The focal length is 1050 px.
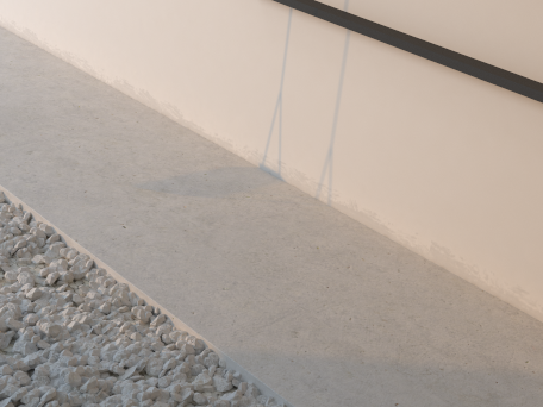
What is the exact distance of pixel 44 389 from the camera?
2.86 metres

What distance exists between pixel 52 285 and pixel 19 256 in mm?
220

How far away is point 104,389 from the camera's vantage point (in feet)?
9.64

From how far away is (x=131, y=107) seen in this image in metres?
5.10

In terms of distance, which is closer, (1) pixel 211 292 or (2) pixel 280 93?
(1) pixel 211 292

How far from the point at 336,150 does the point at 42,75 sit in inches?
75.6

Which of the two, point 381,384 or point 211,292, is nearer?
point 381,384

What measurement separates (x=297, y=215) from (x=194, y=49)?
3.52 ft

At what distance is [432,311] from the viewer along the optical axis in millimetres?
3551

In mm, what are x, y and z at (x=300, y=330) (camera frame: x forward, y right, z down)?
(3328, 93, 403)

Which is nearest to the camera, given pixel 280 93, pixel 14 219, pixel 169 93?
pixel 14 219

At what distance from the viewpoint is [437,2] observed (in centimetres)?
365

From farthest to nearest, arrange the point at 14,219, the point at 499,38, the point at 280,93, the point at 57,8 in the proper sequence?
the point at 57,8 → the point at 280,93 → the point at 14,219 → the point at 499,38

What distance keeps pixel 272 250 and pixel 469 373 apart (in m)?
0.94

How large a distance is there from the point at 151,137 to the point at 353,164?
3.53 feet

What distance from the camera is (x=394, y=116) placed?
3.92 meters

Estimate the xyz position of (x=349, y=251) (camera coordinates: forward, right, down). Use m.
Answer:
(3.90, 0.29, 0.18)

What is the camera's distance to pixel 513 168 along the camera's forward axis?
355cm

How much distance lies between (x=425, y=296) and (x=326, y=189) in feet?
2.63

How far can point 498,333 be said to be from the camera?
11.3 feet

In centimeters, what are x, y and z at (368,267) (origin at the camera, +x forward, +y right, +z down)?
(380, 35, 23)

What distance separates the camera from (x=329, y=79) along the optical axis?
13.6 feet

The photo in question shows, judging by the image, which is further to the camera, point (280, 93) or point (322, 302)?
point (280, 93)
